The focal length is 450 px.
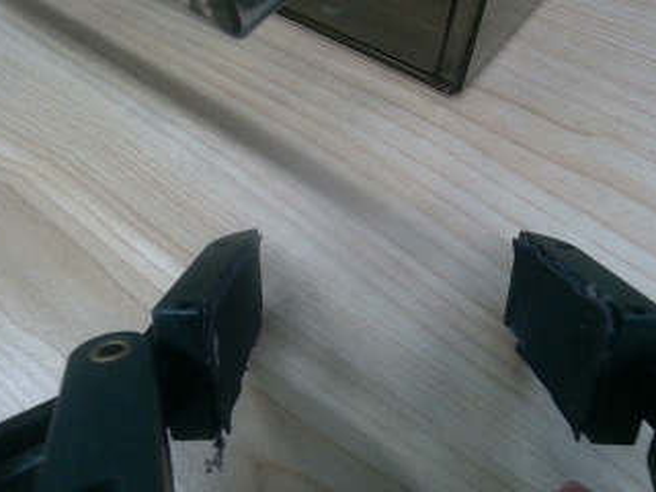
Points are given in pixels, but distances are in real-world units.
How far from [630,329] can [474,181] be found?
2.83 inches

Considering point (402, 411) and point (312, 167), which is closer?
point (402, 411)

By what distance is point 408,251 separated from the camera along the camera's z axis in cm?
11.6

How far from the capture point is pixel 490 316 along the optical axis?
0.11m

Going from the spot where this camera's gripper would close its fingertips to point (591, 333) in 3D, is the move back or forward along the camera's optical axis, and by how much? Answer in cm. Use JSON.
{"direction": "back", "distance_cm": 4.6}

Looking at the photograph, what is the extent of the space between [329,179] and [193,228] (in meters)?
0.04

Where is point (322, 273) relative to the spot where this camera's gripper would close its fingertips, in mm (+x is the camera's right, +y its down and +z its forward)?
(-14, 1, 1)

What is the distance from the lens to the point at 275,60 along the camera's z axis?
153 millimetres

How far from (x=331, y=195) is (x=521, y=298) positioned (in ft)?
0.19

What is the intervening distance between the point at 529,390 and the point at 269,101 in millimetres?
111

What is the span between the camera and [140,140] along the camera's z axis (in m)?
0.14

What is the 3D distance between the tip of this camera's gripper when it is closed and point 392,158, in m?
0.04

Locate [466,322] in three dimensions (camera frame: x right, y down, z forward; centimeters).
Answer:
(3.3, 1.8, 10.6)

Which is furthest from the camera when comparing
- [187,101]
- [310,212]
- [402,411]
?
[187,101]

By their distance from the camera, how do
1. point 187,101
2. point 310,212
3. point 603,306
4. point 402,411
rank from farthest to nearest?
point 187,101
point 310,212
point 402,411
point 603,306

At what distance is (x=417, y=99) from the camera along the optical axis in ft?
0.47

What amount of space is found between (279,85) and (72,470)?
0.13 metres

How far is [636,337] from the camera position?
0.201ft

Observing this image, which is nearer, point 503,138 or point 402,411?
point 402,411

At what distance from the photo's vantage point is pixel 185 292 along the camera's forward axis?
0.07 m

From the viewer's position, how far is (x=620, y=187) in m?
0.12

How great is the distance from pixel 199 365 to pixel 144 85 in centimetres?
11.7

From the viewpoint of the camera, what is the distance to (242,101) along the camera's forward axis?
0.14m

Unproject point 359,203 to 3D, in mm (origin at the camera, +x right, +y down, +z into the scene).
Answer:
(9, -12, 123)

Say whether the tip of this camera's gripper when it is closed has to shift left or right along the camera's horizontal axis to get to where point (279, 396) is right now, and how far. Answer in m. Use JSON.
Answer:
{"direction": "left", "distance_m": 0.023}

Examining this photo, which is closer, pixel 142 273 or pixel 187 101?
pixel 142 273

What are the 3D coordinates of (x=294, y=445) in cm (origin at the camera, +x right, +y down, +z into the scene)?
(-0.7, 4.2, 9.4)
